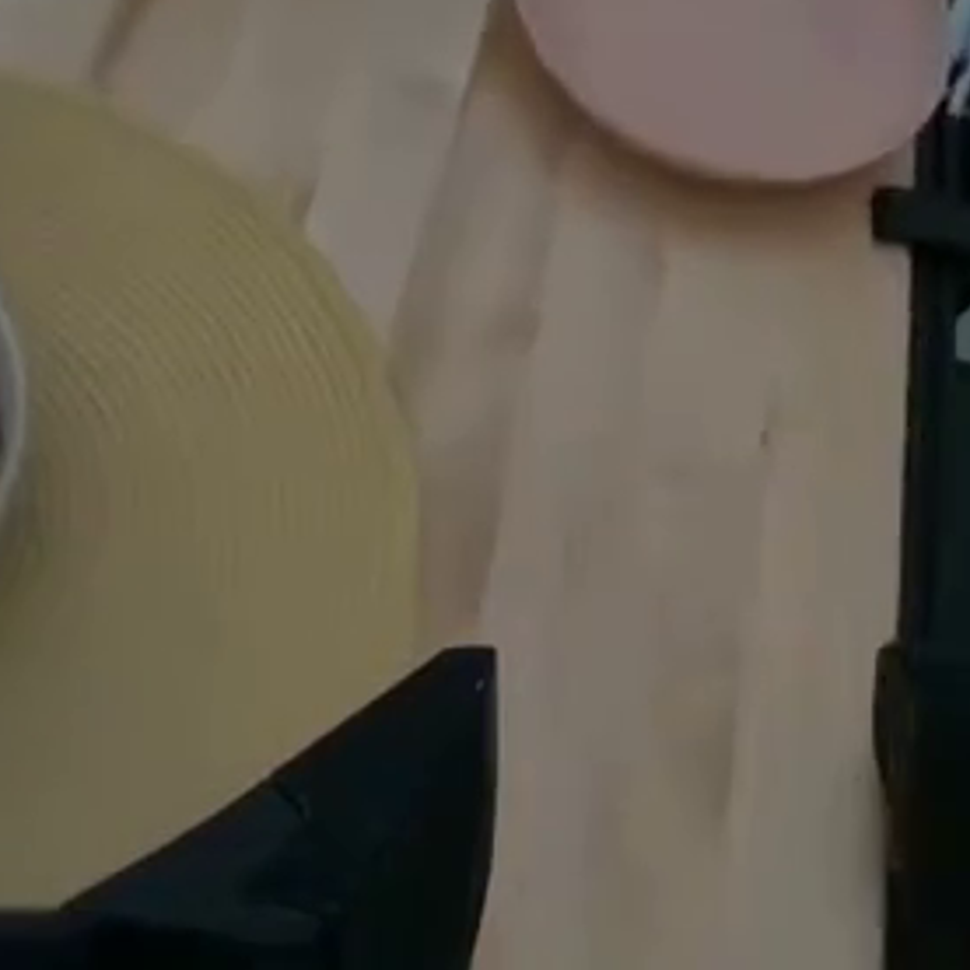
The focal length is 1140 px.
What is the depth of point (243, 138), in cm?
43.6
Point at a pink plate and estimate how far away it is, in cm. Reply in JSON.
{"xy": [737, 22], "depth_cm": 51.2}
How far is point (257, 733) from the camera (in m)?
0.356
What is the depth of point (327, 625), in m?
0.373
